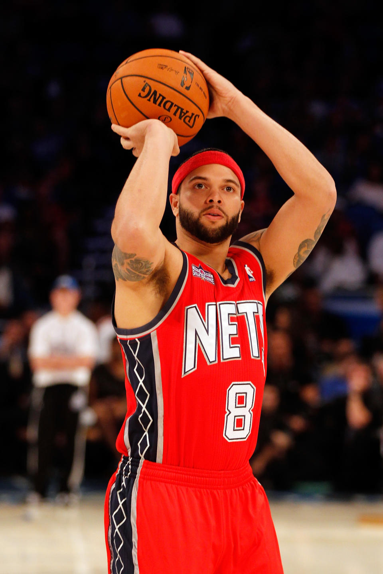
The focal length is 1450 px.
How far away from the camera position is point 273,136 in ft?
20.8

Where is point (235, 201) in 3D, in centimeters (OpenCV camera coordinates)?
(19, -38, 636)

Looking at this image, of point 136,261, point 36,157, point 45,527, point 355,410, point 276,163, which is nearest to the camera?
point 136,261

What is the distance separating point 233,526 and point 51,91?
23.9 metres

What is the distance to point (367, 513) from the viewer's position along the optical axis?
15930mm

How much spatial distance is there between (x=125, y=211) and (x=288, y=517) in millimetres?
10571

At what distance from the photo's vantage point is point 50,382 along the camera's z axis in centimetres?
1739

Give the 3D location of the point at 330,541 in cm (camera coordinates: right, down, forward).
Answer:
(131, 240, 1369)

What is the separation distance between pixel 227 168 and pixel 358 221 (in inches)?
668

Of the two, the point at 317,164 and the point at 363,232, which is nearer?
the point at 317,164

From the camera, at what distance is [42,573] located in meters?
11.5

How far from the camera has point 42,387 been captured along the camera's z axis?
1737 centimetres

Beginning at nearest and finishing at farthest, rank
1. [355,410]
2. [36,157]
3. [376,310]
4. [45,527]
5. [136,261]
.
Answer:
[136,261] < [45,527] < [355,410] < [376,310] < [36,157]

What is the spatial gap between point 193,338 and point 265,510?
2.53 feet

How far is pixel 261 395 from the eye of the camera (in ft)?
19.7

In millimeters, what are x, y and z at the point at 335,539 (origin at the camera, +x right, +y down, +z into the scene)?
(1366, 2405, 13766)

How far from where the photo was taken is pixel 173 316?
564 centimetres

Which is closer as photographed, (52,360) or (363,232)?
(52,360)

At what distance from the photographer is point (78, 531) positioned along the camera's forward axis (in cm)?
1427

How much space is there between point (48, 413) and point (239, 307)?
37.7 ft

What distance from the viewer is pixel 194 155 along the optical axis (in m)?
6.58

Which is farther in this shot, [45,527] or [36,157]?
[36,157]

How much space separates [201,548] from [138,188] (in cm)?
134
